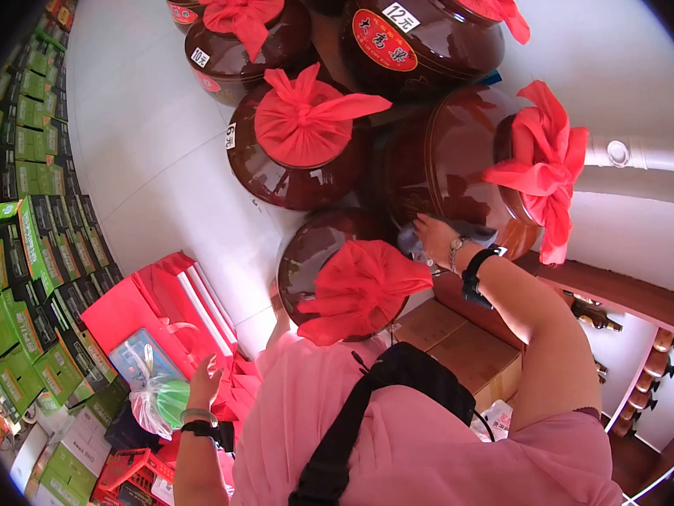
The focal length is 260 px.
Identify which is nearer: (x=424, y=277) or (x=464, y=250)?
(x=464, y=250)

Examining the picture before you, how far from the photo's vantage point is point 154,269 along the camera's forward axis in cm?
73.7

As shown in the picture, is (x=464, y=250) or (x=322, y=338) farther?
(x=322, y=338)

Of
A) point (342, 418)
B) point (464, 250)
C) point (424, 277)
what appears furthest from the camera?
point (424, 277)

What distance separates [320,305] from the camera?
0.60m

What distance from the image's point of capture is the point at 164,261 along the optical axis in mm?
847

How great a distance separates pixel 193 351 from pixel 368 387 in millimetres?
621

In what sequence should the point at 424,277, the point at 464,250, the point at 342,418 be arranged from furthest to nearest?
1. the point at 424,277
2. the point at 464,250
3. the point at 342,418

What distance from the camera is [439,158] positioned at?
74.8 centimetres

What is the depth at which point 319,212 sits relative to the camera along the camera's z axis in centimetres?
78.4

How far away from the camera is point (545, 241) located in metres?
0.38

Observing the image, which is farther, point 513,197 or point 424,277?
point 424,277

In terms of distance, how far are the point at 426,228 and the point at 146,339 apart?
0.88m

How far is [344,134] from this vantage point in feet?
1.88

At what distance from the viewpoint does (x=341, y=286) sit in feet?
1.98

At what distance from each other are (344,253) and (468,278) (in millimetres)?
301

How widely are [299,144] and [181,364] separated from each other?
77.6 centimetres

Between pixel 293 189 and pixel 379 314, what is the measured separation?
461 millimetres

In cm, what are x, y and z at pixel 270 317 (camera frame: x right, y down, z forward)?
(-32.0, 30.6, 117.9)

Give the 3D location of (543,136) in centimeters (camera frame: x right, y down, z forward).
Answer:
(36.7, -21.7, 32.1)

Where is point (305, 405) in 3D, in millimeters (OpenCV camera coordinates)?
(-46, 208, 312)

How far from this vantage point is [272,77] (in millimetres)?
498

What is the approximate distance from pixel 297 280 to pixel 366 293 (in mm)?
313
